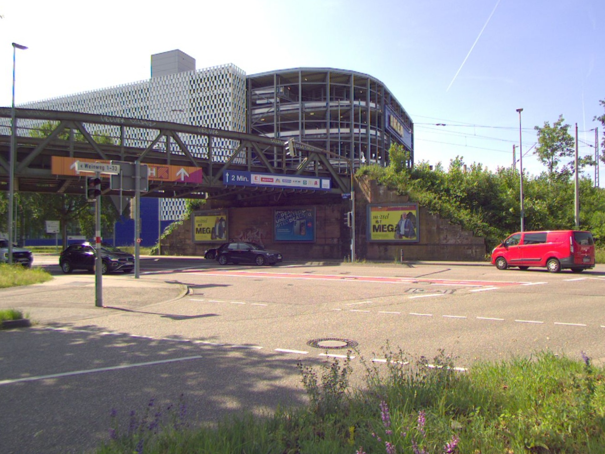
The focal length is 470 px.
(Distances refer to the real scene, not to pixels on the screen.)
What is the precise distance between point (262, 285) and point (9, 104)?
14992 millimetres

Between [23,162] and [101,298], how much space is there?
18.3 meters

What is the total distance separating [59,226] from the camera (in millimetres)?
63363

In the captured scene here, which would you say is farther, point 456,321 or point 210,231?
point 210,231

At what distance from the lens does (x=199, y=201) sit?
4277 cm

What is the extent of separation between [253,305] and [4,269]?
1039 centimetres

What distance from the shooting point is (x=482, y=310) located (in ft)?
32.8

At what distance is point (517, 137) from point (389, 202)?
9852 mm

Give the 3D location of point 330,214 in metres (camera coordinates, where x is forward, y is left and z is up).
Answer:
(37.72, -2.22, 0.96)

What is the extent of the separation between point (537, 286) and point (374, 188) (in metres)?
22.0

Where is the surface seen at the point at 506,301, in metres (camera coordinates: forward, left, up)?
(11.59, -4.98, -1.75)

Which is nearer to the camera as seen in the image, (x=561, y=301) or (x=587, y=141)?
(x=561, y=301)

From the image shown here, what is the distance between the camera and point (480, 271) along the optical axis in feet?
69.3

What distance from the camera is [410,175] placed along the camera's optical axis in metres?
38.8

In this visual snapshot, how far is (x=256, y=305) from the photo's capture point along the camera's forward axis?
36.7 feet

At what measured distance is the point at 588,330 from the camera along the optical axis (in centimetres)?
791

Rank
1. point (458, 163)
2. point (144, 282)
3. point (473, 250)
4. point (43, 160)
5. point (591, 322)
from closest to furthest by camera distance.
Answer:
point (591, 322)
point (144, 282)
point (43, 160)
point (473, 250)
point (458, 163)

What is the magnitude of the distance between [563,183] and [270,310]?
4041 centimetres

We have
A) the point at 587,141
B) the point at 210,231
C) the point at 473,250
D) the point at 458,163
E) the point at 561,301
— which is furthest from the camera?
the point at 587,141

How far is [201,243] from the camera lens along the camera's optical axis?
42.4 m

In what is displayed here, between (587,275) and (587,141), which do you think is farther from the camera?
(587,141)

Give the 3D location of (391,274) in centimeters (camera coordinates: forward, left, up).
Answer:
(1946, -368, -190)

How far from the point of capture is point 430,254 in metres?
34.6
